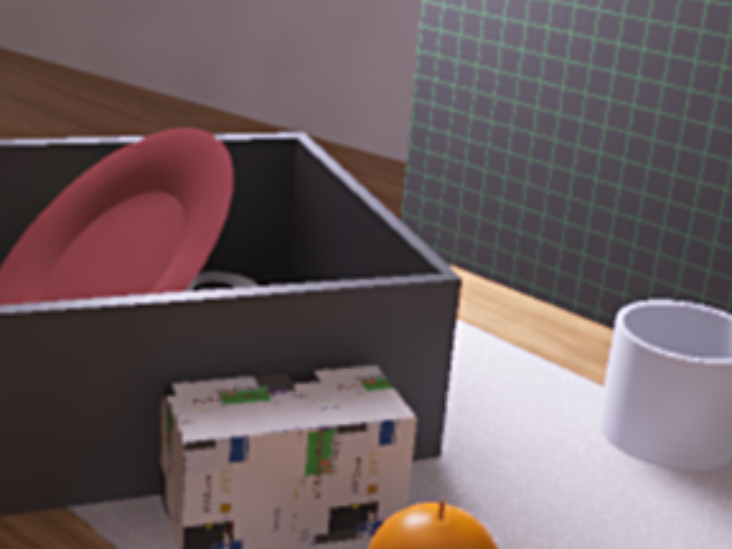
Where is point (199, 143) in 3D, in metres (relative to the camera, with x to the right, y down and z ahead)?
(-0.109, -0.085, 0.754)

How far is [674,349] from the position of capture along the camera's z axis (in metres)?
0.780

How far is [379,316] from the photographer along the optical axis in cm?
65.3

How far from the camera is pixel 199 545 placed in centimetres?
58.8

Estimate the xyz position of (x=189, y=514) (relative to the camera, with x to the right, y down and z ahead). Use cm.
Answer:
(-9.0, 12.2, 57.9)

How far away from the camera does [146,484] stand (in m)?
0.641

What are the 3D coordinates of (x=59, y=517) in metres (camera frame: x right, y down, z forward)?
(-0.167, 0.132, 0.623)

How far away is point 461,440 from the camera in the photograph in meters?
0.729

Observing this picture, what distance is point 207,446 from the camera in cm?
56.7

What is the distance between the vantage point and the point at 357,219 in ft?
2.607

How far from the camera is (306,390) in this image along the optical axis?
0.621 m

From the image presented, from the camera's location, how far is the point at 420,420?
0.692 m
